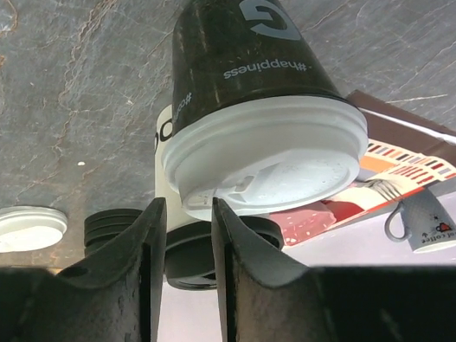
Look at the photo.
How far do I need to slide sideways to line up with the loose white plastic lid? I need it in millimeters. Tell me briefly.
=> About 184 mm left, I think.
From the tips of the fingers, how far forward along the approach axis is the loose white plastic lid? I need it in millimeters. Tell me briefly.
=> Around 103 mm to go.
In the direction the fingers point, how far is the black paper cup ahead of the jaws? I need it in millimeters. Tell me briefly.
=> Estimated 45 mm.
